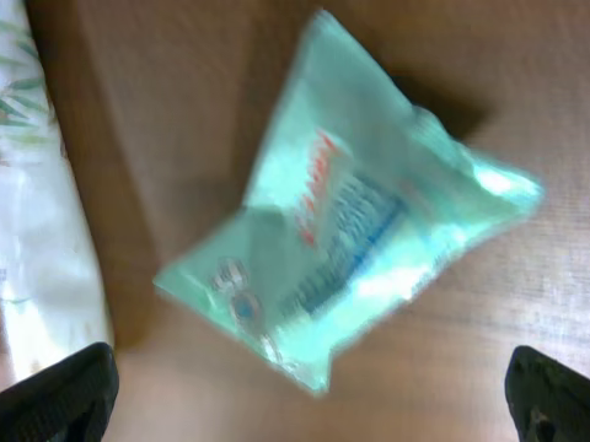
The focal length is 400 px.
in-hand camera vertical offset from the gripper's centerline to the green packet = Up: 0.027 m.
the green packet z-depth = 0.117 m.
